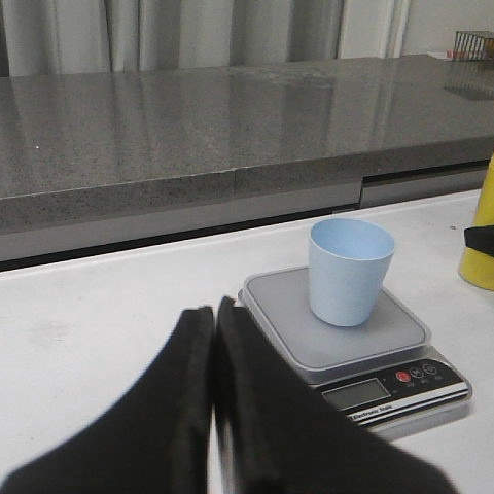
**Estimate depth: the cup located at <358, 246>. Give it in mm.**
486

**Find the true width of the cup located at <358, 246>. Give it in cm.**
6.5

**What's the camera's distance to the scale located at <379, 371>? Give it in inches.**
17.7

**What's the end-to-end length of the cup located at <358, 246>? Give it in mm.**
101

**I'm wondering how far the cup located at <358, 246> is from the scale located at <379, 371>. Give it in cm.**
11.5

